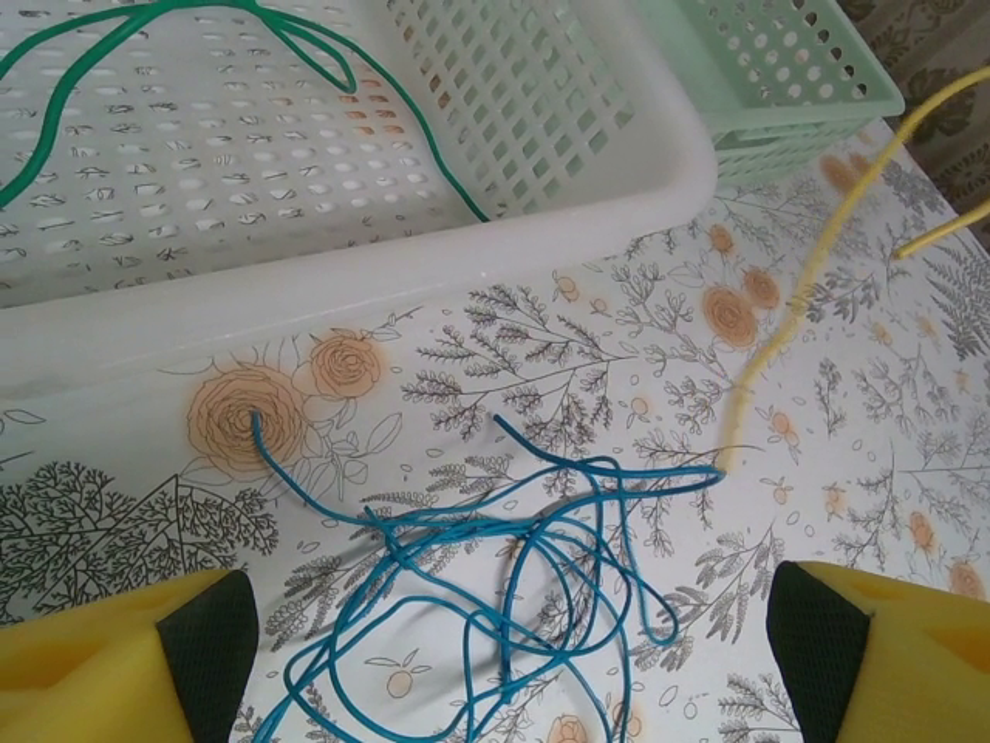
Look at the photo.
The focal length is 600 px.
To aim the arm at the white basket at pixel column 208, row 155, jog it 4.7 inches to the left and 1.8 inches up.
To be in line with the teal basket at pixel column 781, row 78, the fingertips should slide 7.5 inches to the right.
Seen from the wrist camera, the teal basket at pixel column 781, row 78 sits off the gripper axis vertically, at 2.9 inches up.
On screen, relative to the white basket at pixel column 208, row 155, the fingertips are lower.
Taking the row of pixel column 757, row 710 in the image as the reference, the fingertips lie above it.
